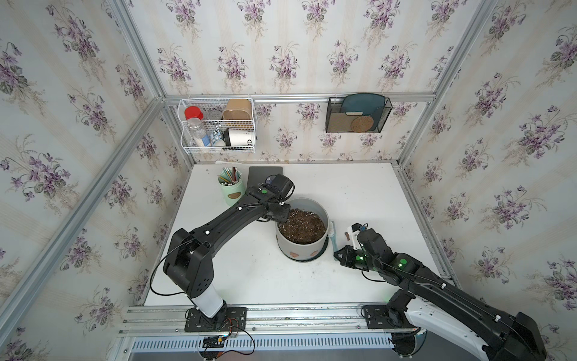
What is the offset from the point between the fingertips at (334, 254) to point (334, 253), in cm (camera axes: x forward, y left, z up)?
-0.6, 0.0, 0.5
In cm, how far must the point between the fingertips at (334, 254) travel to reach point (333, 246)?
3.4
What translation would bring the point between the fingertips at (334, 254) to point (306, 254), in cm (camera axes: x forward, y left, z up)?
1.2, 9.9, -0.6
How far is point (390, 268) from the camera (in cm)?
57.5
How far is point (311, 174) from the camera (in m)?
1.184
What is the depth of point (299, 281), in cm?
83.2
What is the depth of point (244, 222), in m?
0.539
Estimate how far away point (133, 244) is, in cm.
81.4
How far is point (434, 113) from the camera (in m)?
1.011
